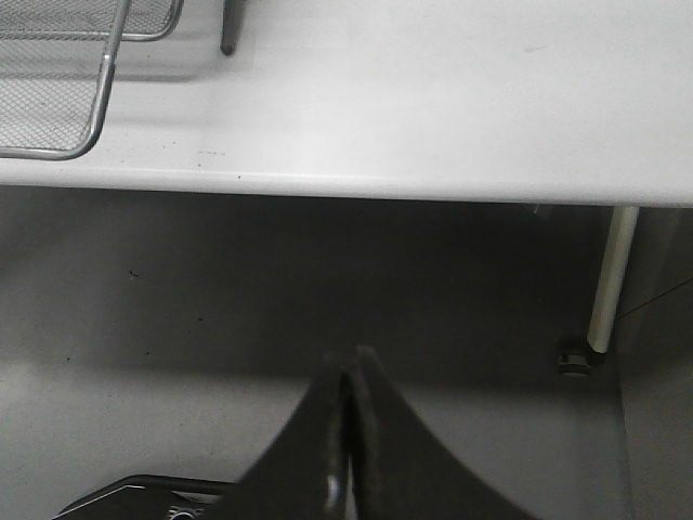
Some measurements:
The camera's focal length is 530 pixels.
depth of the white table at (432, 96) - 42 cm
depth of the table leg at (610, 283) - 90 cm
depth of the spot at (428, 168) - 39 cm
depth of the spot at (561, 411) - 104 cm
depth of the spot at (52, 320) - 117 cm
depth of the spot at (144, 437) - 107 cm
